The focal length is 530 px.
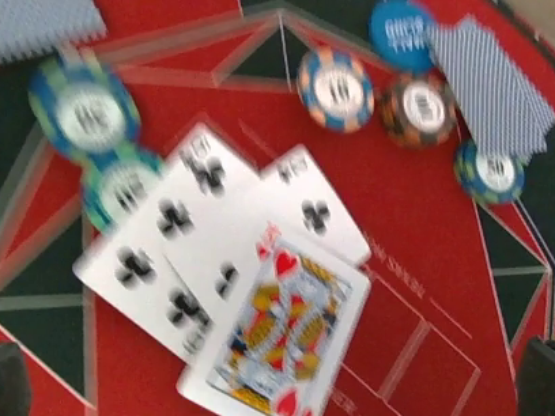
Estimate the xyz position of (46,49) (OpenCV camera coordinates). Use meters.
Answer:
(-0.103, -0.071, 0.231)

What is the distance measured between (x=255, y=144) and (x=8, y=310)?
0.422 ft

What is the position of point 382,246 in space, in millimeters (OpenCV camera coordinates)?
(52, 19, 268)

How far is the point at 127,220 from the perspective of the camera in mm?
219

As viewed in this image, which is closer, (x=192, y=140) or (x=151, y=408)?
(x=151, y=408)

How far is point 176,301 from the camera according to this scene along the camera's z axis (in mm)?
221

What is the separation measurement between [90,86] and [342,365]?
0.547ft

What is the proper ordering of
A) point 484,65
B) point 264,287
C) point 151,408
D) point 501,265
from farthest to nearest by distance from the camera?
point 484,65, point 501,265, point 264,287, point 151,408

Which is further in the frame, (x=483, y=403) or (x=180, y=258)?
(x=483, y=403)

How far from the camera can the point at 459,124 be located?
30.6cm

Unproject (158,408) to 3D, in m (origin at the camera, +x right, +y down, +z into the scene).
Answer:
(-0.047, 0.079, 0.212)

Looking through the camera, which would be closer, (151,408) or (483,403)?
(151,408)

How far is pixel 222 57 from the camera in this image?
264 mm

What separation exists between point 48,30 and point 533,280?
27.7 centimetres

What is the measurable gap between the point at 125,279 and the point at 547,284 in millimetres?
227

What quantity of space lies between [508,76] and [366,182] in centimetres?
13.0

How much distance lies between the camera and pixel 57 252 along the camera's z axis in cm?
21.3

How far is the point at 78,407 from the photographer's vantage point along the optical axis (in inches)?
7.97

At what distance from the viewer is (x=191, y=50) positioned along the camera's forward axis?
10.20 inches

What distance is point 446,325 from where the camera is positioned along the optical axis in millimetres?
269

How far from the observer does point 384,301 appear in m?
0.26

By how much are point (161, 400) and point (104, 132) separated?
11.3 centimetres

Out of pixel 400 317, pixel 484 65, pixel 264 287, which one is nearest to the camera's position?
pixel 264 287
